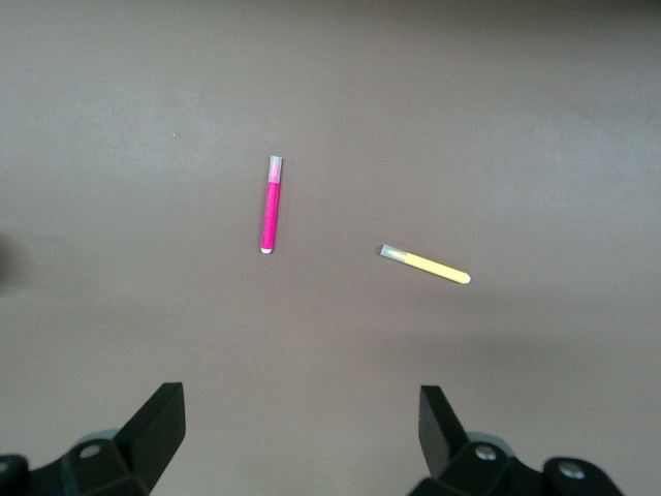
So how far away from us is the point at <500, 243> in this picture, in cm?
Its depth is about 56.7 centimeters.
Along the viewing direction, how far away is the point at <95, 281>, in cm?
Looks like 56.8 centimeters.
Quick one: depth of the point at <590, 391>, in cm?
Close to 59.6 centimeters.
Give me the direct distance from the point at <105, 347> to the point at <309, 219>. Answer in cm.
Roughly 35.3 centimeters in a straight line.
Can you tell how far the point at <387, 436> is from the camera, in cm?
That's 60.2 centimeters.
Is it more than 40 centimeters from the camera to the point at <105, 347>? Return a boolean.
True
